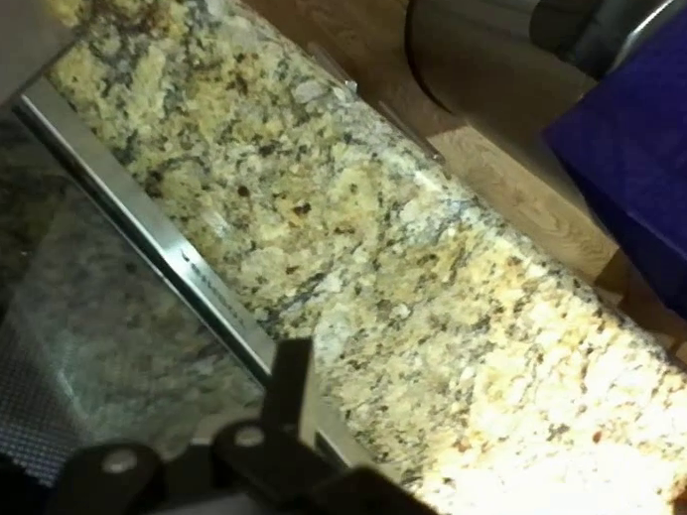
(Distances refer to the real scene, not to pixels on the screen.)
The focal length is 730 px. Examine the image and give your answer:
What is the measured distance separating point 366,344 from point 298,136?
0.434 ft

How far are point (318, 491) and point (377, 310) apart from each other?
1.089 feet

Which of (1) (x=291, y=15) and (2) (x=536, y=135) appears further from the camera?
(1) (x=291, y=15)

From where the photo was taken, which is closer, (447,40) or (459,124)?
(447,40)

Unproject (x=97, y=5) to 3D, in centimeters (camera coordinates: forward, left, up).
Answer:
(33.7, 10.9, 11.2)

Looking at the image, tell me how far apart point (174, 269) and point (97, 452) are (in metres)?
0.22

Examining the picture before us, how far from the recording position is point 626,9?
59.7 centimetres

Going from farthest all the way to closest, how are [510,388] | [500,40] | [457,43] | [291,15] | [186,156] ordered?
1. [291,15]
2. [457,43]
3. [500,40]
4. [510,388]
5. [186,156]

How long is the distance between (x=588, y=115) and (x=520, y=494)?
1.004 ft

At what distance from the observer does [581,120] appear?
59.2cm

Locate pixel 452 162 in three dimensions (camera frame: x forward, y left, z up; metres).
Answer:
(1.313, -0.197, 0.171)

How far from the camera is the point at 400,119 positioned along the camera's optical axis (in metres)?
1.27

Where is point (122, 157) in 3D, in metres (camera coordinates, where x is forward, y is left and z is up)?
(0.365, 0.107, 0.049)

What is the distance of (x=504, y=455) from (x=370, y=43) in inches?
34.89

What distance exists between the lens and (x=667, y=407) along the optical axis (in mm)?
494

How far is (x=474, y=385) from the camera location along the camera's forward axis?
0.46m

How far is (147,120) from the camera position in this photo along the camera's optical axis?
0.36m

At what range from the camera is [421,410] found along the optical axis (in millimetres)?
459

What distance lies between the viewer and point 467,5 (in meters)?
0.98

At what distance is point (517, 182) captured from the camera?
1340 mm

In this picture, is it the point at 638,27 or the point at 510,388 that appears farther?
the point at 638,27

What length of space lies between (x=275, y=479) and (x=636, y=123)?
20.79 inches

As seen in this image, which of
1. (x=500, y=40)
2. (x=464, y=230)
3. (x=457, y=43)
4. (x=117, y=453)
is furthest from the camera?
(x=457, y=43)
